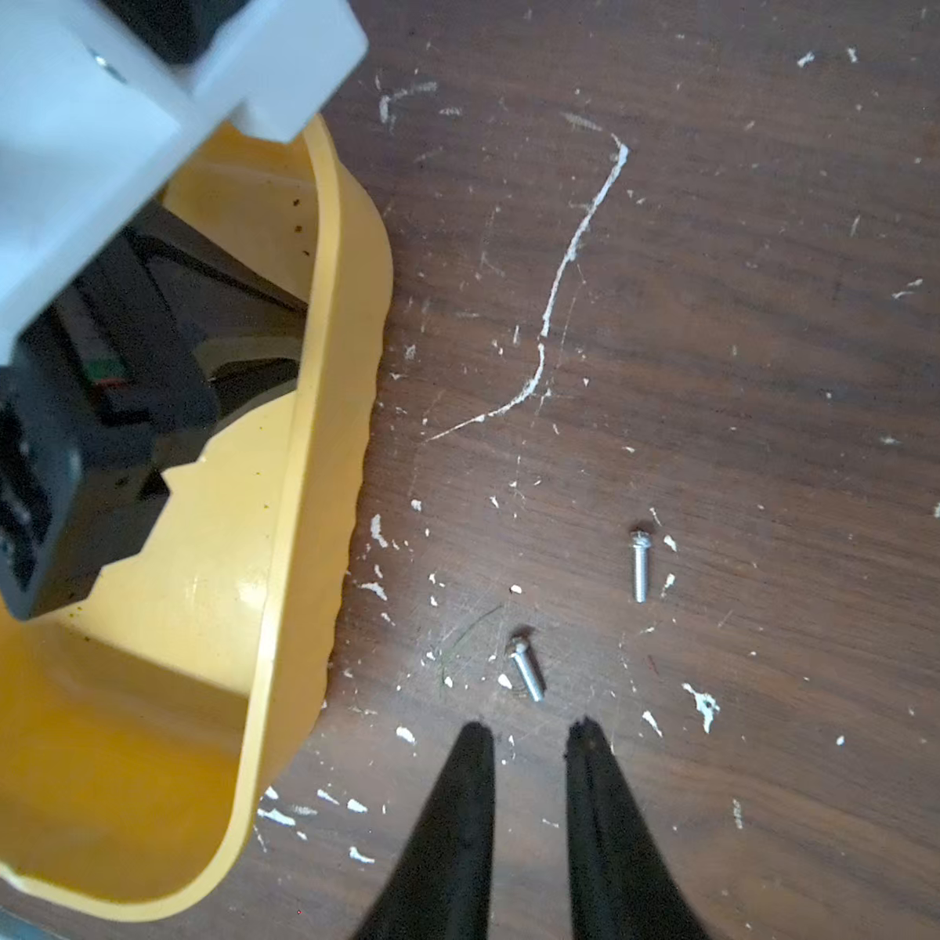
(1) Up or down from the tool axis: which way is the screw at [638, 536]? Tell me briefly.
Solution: The gripper should go down.
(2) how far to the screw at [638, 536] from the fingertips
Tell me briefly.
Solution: 10.8 cm from the fingertips.
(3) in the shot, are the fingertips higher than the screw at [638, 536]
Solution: No.
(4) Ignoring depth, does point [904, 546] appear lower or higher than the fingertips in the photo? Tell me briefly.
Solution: Point [904, 546] is higher in the photo.
